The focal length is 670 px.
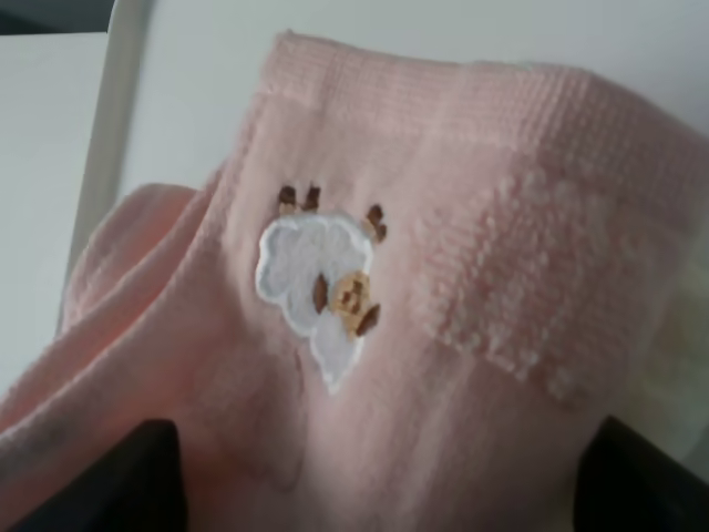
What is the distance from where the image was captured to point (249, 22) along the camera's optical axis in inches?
9.70

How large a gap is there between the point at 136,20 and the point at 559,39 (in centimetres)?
18.9

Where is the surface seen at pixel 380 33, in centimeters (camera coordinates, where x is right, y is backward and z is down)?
(0.7, -21.0, -7.2)

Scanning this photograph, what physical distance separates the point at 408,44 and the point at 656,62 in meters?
0.073

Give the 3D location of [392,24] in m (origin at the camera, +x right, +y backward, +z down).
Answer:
(0.011, -0.207, -0.074)

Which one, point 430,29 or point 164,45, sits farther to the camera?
point 164,45

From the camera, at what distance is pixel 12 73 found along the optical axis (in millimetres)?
352

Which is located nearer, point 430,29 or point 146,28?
point 430,29

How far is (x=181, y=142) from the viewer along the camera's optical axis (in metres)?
0.268

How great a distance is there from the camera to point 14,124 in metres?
0.349

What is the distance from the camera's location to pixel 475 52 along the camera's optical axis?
7.42 inches

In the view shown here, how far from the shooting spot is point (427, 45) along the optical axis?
199 mm

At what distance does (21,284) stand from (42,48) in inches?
4.60

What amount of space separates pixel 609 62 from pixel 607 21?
1.0 cm

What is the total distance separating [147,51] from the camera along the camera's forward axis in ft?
0.930

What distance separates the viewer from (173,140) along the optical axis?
0.271 meters

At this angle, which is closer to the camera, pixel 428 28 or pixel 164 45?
pixel 428 28

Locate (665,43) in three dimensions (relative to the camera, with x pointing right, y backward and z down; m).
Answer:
(0.071, -0.158, -0.052)

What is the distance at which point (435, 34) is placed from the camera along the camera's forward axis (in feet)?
0.646

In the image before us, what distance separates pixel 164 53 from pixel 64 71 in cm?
7.4

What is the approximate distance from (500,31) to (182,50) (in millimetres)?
140
